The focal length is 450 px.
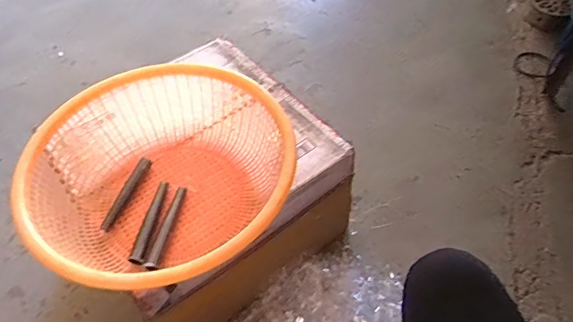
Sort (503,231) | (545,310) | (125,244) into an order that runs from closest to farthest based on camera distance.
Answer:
(125,244)
(545,310)
(503,231)

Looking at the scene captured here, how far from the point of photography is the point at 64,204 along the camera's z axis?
722mm

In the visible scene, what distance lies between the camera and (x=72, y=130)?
29.85 inches

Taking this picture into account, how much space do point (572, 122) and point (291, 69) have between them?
30.96 inches

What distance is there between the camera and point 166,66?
2.578ft

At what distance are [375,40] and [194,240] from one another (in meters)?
0.903

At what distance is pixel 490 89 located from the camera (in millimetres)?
1307

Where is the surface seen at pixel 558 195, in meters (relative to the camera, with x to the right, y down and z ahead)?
(0.653, 0.082, 1.085)

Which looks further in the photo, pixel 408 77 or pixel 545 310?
pixel 408 77

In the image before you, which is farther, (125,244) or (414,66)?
(414,66)

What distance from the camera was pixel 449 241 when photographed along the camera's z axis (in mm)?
1015

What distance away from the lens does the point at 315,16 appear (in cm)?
154.1

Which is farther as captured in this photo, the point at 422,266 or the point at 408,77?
the point at 408,77

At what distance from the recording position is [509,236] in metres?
1.018

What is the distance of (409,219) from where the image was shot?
1.050m

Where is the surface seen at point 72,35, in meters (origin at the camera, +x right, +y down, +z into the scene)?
(-0.736, -0.432, 1.535)

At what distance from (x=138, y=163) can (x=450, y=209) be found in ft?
2.332

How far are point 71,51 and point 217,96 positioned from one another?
0.910 metres

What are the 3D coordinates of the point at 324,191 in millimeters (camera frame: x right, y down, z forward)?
(72, 57, 838)

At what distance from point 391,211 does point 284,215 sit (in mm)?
341

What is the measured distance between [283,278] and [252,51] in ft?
2.974

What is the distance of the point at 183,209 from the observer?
747 millimetres

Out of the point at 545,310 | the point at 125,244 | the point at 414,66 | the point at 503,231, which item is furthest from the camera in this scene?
the point at 414,66
